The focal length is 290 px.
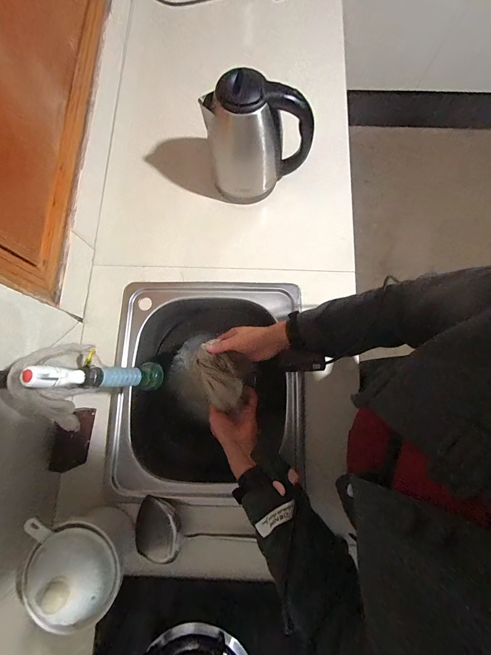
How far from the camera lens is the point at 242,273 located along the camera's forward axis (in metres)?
0.670

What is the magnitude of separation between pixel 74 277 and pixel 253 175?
0.487 meters

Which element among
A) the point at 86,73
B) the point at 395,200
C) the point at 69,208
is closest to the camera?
the point at 69,208

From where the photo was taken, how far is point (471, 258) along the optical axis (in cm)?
214.8

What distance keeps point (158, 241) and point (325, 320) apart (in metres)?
0.467

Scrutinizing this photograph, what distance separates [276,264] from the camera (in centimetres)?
67.5

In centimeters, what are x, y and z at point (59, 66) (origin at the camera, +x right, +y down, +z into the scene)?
(-40.7, -56.9, 62.7)

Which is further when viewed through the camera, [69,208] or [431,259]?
[431,259]

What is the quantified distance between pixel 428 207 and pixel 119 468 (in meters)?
2.437

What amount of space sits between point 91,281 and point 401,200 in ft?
6.886

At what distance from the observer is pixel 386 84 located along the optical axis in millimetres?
1853

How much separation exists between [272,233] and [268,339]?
0.313 metres

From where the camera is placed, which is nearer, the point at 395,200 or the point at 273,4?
the point at 273,4

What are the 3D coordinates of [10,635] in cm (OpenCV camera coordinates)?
(-71.7, 93.7, 87.4)

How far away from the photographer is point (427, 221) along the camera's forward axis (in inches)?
81.81

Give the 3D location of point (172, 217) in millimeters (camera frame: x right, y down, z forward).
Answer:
(-182, -277, 720)

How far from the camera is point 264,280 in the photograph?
66.6 cm

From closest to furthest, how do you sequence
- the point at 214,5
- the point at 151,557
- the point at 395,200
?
the point at 151,557
the point at 214,5
the point at 395,200

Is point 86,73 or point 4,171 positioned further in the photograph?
point 86,73

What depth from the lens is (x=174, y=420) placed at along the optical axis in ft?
2.254

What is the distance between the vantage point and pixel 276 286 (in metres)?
0.660

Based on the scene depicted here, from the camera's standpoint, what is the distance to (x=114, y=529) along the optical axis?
55.5 centimetres

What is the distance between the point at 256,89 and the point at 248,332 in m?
0.434
